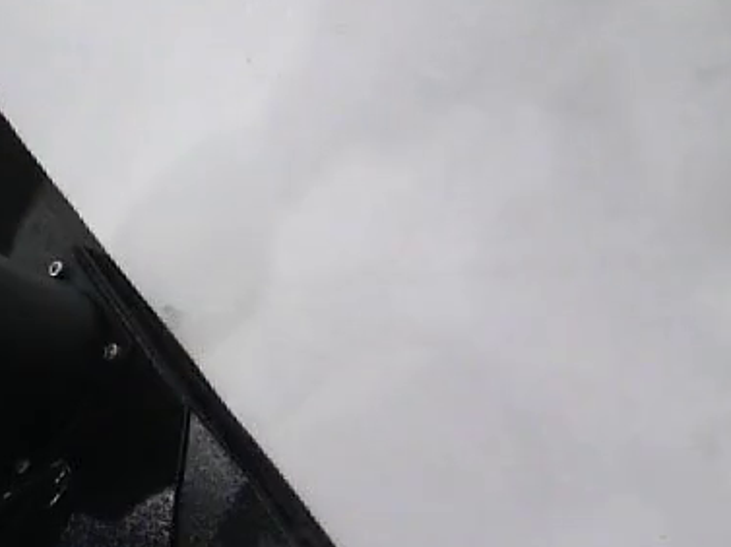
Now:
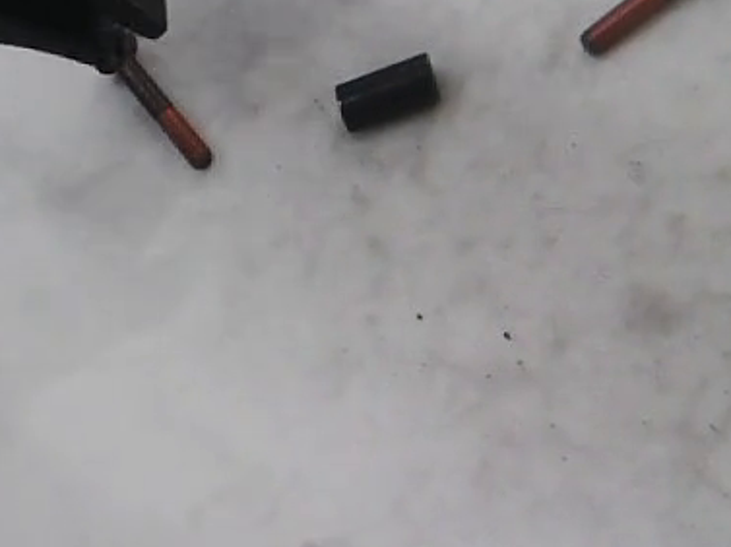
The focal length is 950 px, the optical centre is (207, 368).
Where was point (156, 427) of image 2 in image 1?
[635, 330]
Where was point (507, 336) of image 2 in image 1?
out of view
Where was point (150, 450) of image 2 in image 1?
[627, 358]
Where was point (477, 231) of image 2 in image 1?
out of view
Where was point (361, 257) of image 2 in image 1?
out of view
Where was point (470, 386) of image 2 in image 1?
out of view
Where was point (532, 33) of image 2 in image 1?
out of view
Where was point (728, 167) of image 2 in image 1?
out of view
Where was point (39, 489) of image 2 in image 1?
[479, 410]
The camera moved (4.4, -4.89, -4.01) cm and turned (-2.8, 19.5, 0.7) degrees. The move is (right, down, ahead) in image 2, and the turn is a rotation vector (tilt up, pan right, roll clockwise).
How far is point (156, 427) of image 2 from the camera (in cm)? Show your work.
Same point in image 1: (635, 330)
Lens distortion: small
With the camera's turn undone = (635, 330) rotated by (2.8, -19.5, -0.7) degrees = (286, 285)
Disparity in y = 285 - 427 = -142 px
Pixels from centre = 285 - 368 = -83 px
Depth = (focal length * move down - pixels from centre * move ahead) / disparity = (950 * (-4.89) - (-83) * (-4.01)) / (-142) = (-4645.5 - 332.83) / (-142) = -4978.33 / (-142) = 35.1 cm
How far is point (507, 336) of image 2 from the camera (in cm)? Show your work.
Same point in image 1: out of view, so can't triangulate
Depth ~ 30.9 cm
